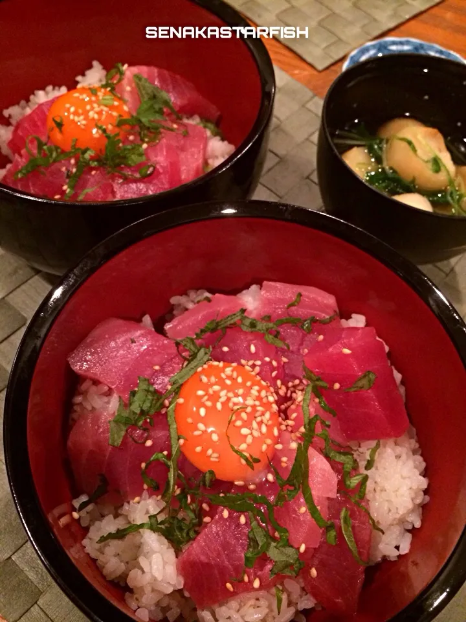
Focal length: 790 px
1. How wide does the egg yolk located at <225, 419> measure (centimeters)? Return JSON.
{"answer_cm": 3.4}
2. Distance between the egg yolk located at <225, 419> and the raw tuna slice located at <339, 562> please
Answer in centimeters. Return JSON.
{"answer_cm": 5.8}
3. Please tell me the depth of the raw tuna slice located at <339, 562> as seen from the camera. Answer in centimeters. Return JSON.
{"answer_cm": 25.0}
